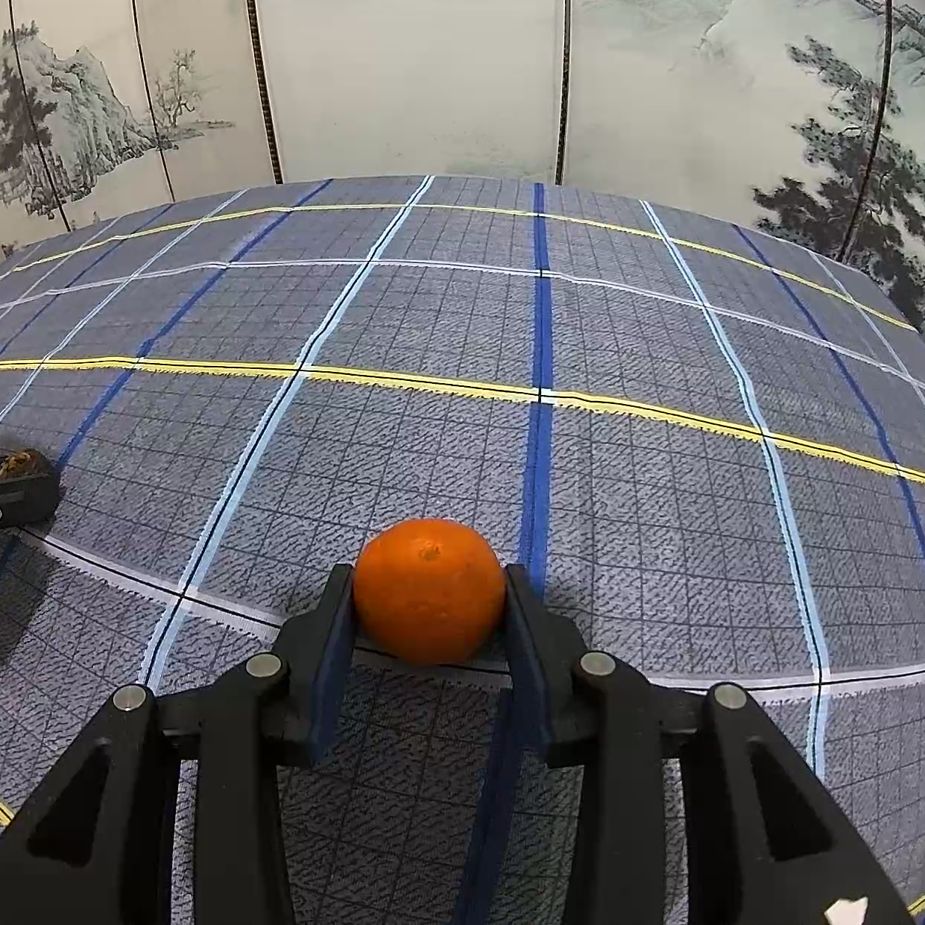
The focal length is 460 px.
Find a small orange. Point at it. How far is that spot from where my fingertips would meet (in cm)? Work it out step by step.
Where the fingertips would meet: at (428, 588), depth ≈ 12.9 cm
Small orange: at (430, 576), depth ≈ 9.8 cm
Ahead = object depth - fingertip depth = 9.8 - 12.9 = -3.1 cm
Right of the fingertips ≈ 0.0 cm
Down from the fingertips ≈ -1.1 cm
Total distance = √(ahead² + right² + down²) = √((-3.1)² + 0.0² + (-1.1)²) = 3.3 cm
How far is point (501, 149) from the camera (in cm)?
60.0
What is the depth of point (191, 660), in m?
0.114
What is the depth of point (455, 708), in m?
0.106
